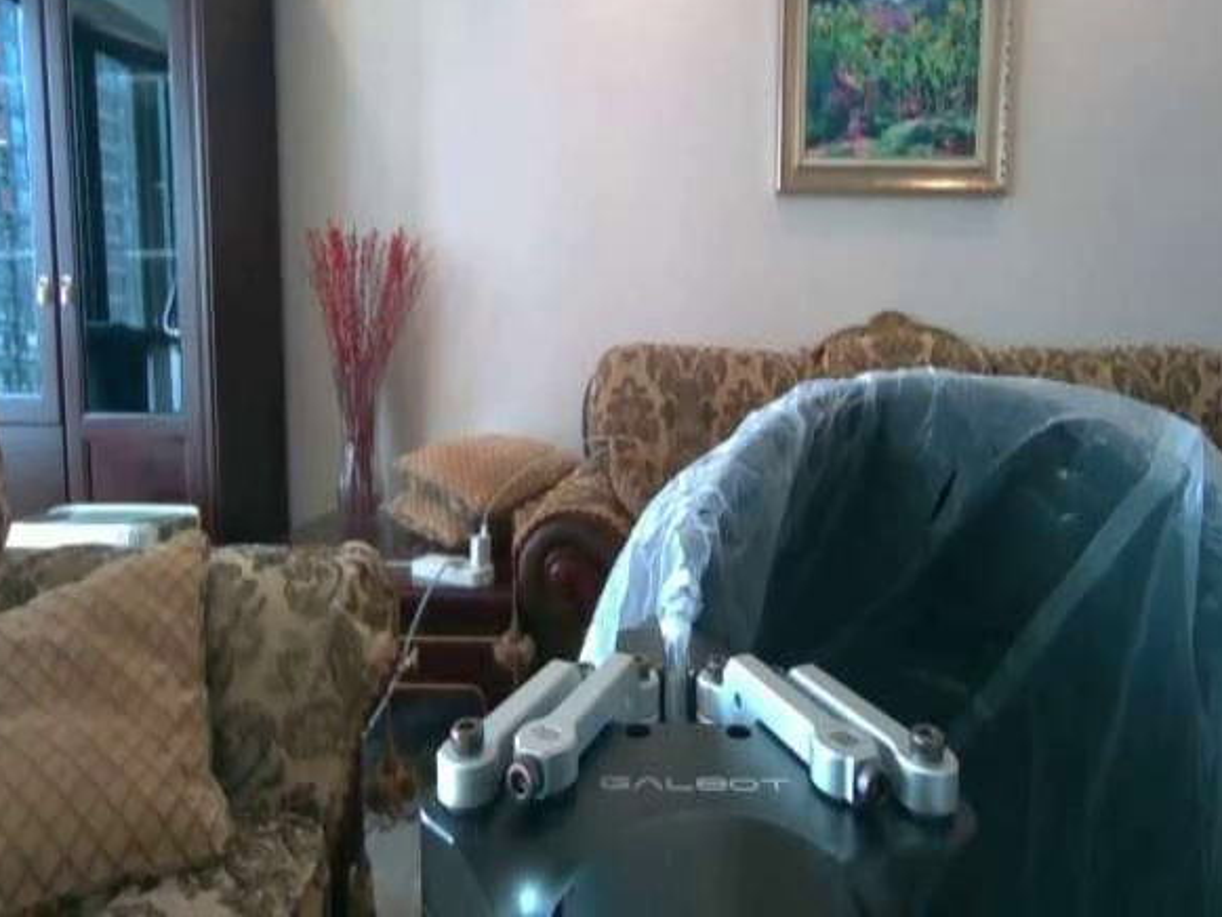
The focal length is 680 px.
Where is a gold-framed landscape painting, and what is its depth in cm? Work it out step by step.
Pixel: (897, 64)
Opposite edges: (782, 63), (1011, 67)
Span in the image = √((1011 - 782)² + (67 - 63)²) = 229 px
Physical span ≈ 81.1 cm
Depth = focal length · physical span / span in the image = 680 · 81.1 / 229 = 240.8 cm
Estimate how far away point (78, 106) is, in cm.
210.1
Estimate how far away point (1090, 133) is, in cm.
242.4
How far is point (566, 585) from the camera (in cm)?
157.9
